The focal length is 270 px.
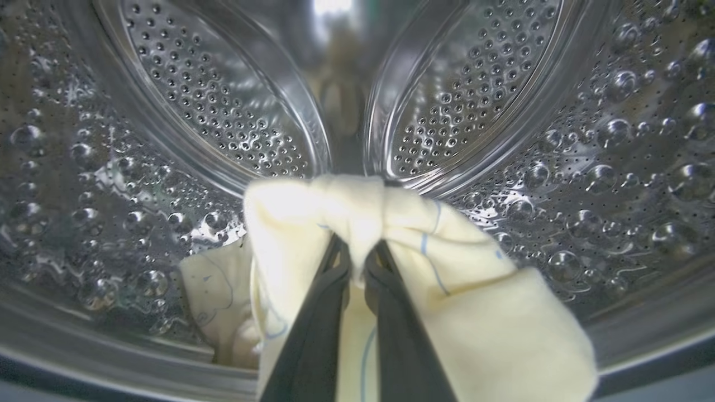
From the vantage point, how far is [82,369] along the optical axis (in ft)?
0.399

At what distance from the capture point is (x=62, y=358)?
119 mm

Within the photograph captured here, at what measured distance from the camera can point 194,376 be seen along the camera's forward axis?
0.507 feet

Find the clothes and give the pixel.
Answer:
(491, 324)
